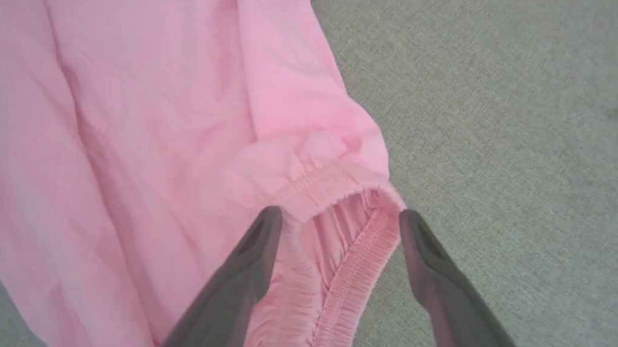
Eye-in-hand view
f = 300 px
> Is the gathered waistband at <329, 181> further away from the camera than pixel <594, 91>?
no
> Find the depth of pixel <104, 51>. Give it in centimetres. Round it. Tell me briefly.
Pixel <104, 51> sits 16 cm from the camera.
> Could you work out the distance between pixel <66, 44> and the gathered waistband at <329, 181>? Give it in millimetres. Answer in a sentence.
In the real scene, pixel <66, 44> and the gathered waistband at <329, 181> are separated by 157 mm, point to point.
